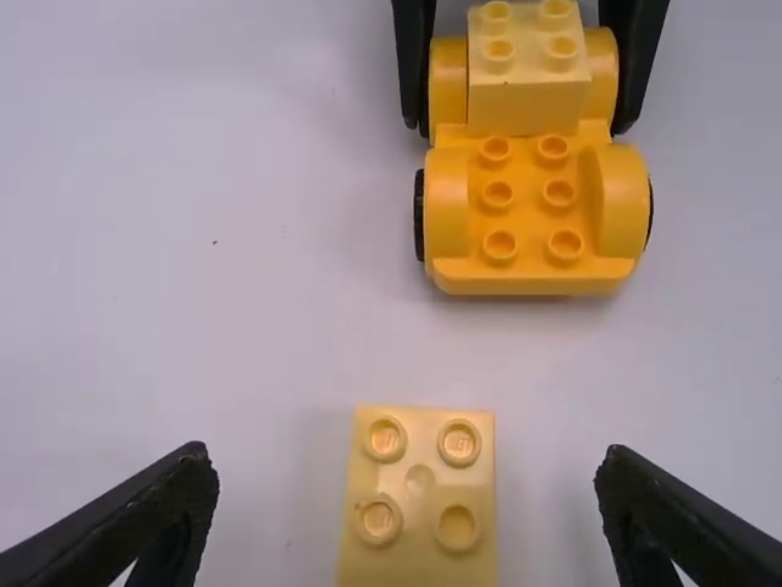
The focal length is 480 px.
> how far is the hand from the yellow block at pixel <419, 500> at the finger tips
Roughly 0.9cm.
